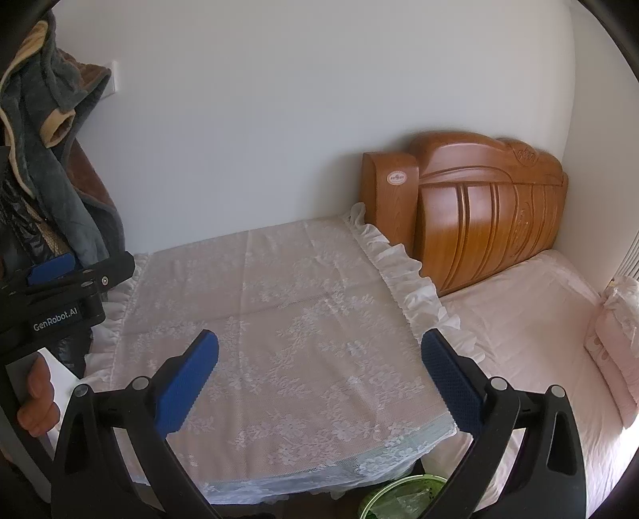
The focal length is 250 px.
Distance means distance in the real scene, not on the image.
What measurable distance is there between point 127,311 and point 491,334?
1.103 m

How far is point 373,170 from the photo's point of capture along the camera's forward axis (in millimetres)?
562

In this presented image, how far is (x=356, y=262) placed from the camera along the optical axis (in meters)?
0.541

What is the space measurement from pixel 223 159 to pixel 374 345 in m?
0.532

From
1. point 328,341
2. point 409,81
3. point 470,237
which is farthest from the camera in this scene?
point 470,237

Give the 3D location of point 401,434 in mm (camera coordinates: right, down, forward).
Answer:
(117, 240, 270)

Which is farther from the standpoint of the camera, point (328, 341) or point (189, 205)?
point (189, 205)

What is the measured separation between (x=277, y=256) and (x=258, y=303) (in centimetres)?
14.6

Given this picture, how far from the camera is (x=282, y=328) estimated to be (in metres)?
0.416

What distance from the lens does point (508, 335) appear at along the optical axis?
691 millimetres

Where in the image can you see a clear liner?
(399, 499)

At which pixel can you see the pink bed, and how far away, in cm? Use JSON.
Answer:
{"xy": [519, 319], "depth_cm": 73.3}

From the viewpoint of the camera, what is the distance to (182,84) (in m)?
0.395

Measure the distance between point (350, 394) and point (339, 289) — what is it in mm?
210

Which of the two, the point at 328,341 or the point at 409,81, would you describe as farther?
the point at 409,81

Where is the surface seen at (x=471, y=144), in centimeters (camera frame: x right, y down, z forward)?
(47.0, -36.4, 58.5)

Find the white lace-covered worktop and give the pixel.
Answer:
(280, 319)

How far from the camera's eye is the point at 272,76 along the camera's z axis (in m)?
0.447

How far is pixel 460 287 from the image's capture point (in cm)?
87.0

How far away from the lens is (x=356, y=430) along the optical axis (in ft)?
0.918
